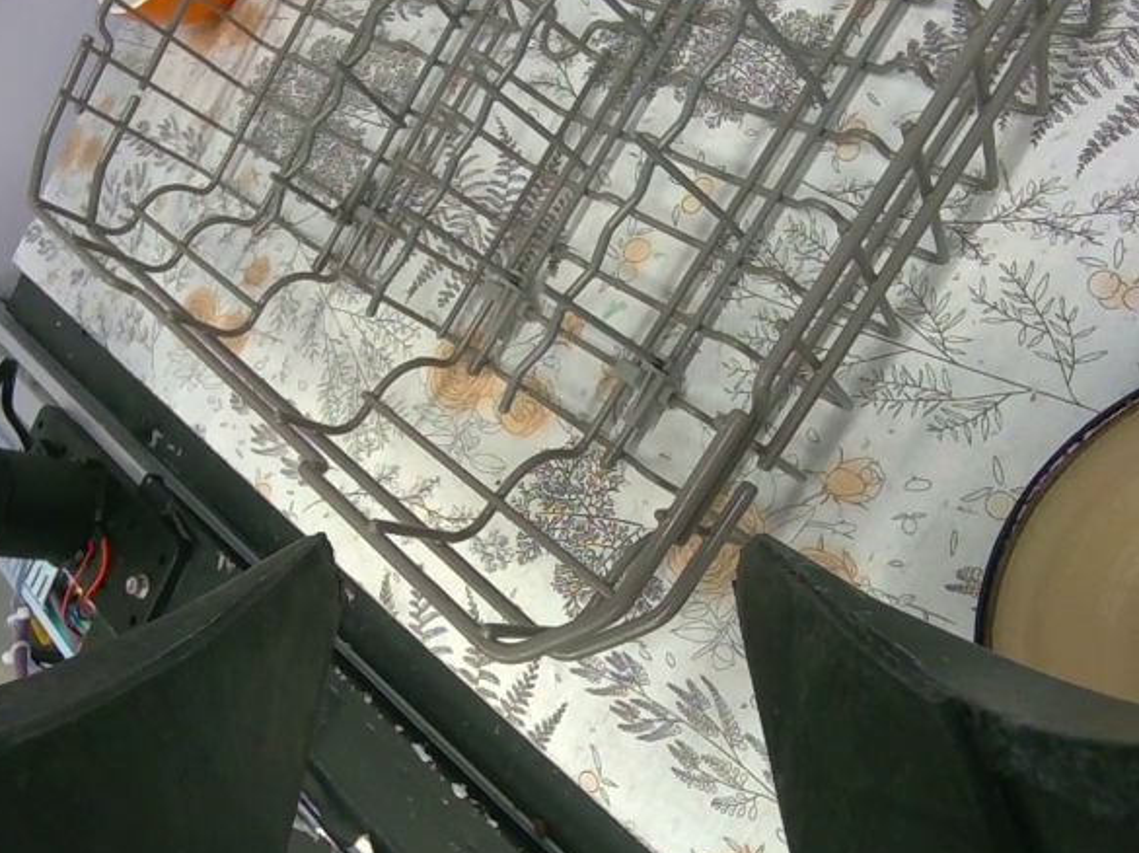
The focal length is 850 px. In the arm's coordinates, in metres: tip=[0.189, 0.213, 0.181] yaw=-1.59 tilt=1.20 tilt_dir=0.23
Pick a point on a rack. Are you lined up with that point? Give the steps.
Rack: at (448, 129)
Spot straight below the gripper: (809, 607)
Offset right in the image ≈ -0.161 m
Offset up in the image ≈ 0.245 m
Image right, in the arm's axes = (cos(yaw), sin(yaw)) = (cos(-1.59), sin(-1.59)) = (-0.019, -1.000)
Image up, in the arm's axes = (-sin(yaw), cos(yaw)) = (1.000, -0.019)
Move = offset right × image right + offset up × image up = -0.161 × (-0.019, -1.000) + 0.245 × (1.000, -0.019) = (0.248, 0.156) m
Target = tip + move = (0.189, 0.213) + (0.248, 0.156) = (0.437, 0.369) m
Length of the move = √(0.248² + 0.156²) = 0.293 m
Lined up (within 0.02 m)? 0.293 ≥ 0.02, so no
